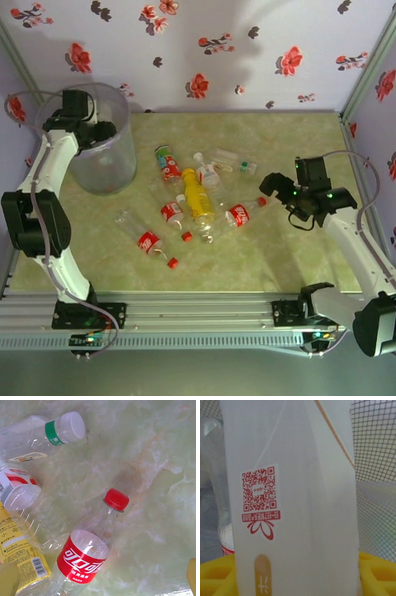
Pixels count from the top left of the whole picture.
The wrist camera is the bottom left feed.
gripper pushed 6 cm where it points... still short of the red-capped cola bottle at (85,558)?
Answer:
yes
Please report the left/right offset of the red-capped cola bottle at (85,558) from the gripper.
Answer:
left: 2.0 cm
